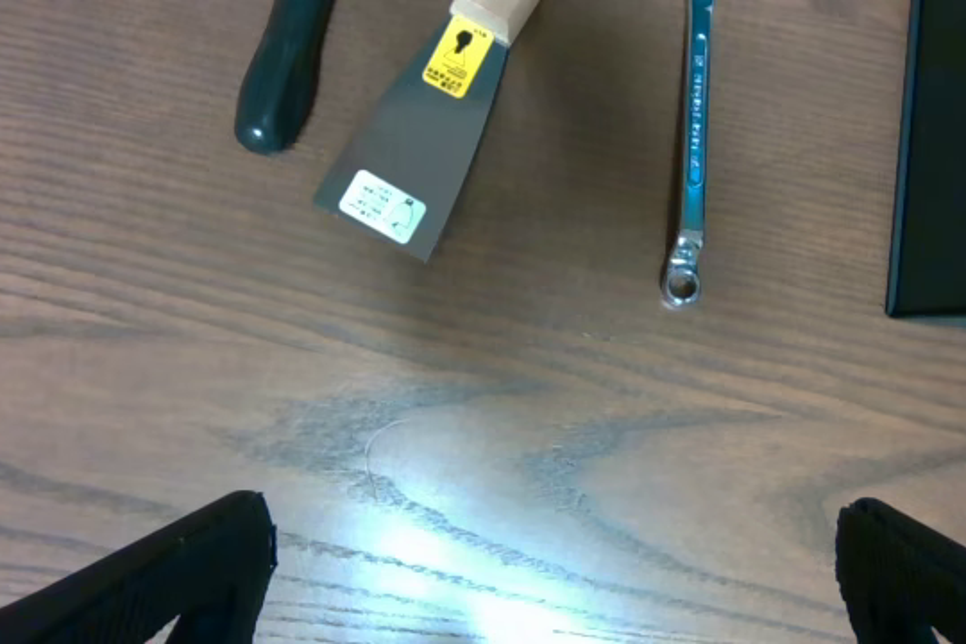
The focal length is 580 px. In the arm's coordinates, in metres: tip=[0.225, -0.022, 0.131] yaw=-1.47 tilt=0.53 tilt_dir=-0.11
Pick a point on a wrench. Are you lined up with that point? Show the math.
Wrench: at (682, 271)
Going straight down, the gripper lands at: (512, 425)
Gap right in the picture ≈ 0.068 m
Gap up in the picture ≈ 0.064 m
Picture right, in the arm's axes = (cos(yaw), sin(yaw)) = (cos(-1.47), sin(-1.47)) = (0.101, -0.995)
Picture up, in the arm's axes = (-sin(yaw), cos(yaw)) = (0.995, 0.101)
Move = gap right × picture right + gap up × picture up = 0.068 × (0.101, -0.995) + 0.064 × (0.995, 0.101) = (0.071, -0.061) m
Goal = tip + move = (0.225, -0.022) + (0.071, -0.061) = (0.296, -0.083) m
Length of the move = √(0.071² + (-0.061)²) = 0.094 m
Lined up (within 0.02 m)? 0.094 ≥ 0.02, so no
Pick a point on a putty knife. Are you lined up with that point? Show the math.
Putty knife: at (396, 179)
Going straight down, the gripper lands at: (512, 425)
Gap right in the picture ≈ -0.048 m
Gap up in the picture ≈ 0.096 m
Picture right, in the arm's axes = (cos(yaw), sin(yaw)) = (cos(-1.47), sin(-1.47)) = (0.101, -0.995)
Picture up, in the arm's axes = (-sin(yaw), cos(yaw)) = (0.995, 0.101)
Move = gap right × picture right + gap up × picture up = -0.048 × (0.101, -0.995) + 0.096 × (0.995, 0.101) = (0.091, 0.057) m
Goal = tip + move = (0.225, -0.022) + (0.091, 0.057) = (0.316, 0.035) m
Length of the move = √(0.091² + 0.057²) = 0.107 m
Lined up (within 0.02 m)? 0.107 ≥ 0.02, so no
